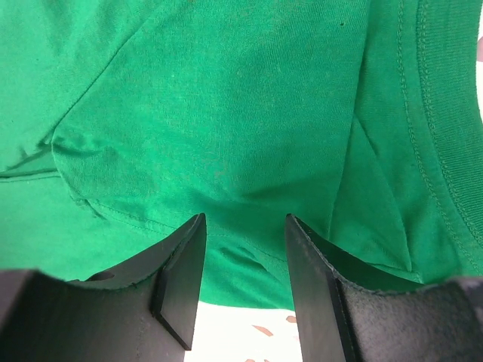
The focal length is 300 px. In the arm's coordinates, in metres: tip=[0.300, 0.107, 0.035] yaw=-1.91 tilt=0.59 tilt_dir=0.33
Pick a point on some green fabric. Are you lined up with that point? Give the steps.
Green fabric: pixel (153, 113)
Spot straight below the gripper: (257, 205)
Gap right in the image ≈ -0.057 m
Gap up in the image ≈ 0.048 m
Image right, in the arm's axes = (cos(yaw), sin(yaw)) = (cos(-1.91), sin(-1.91)) = (-0.333, -0.943)
Image up, in the arm's axes = (-sin(yaw), cos(yaw)) = (0.943, -0.333)
Move = gap right × image right + gap up × image up = -0.057 × (-0.333, -0.943) + 0.048 × (0.943, -0.333) = (0.064, 0.038) m
Target = tip + move = (0.300, 0.107) + (0.064, 0.038) = (0.364, 0.145) m
Length of the move = √(0.064² + 0.038²) = 0.074 m
Lined up (within 0.02 m)? 0.074 ≥ 0.02, so no
